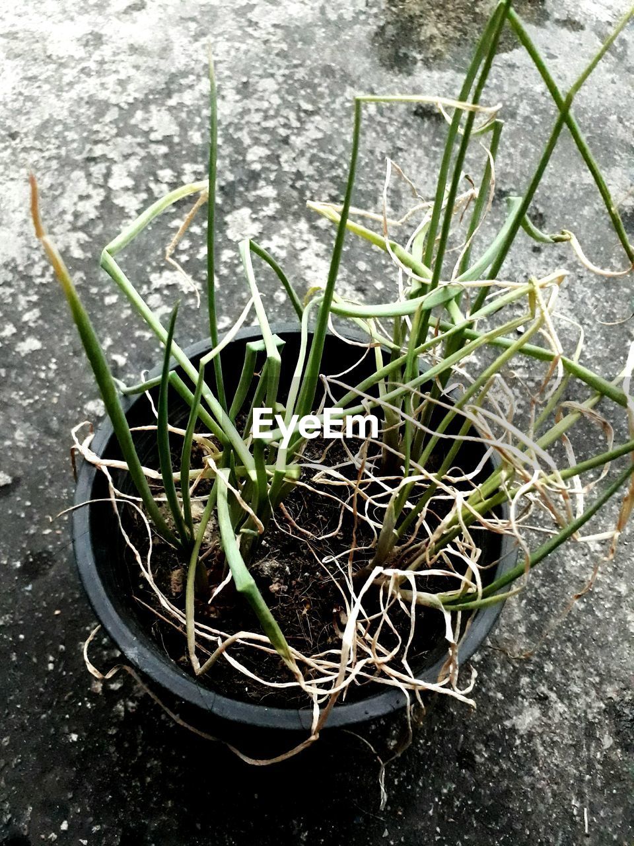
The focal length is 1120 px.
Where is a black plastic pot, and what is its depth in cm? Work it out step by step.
Location: (150, 653)
Endpoints: (82, 467), (386, 714)
Apparent span = sqrt((386 - 82)^2 + (714 - 467)^2) = 392 px
True span: about 19.1 cm
Depth = focal length * true span / apparent span = 1120 * 19.1 / 392 = 54.6 cm
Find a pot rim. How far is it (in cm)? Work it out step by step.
Location: (186, 682)
Endpoints: (71, 529), (402, 695)
Apparent span = sqrt((402 - 71)^2 + (695 - 529)^2) = 370 px
True span: about 17.6 cm
Depth = focal length * true span / apparent span = 1120 * 17.6 / 370 = 53.3 cm
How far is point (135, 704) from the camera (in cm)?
63.7
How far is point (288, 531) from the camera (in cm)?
61.4
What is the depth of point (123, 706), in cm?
63.6
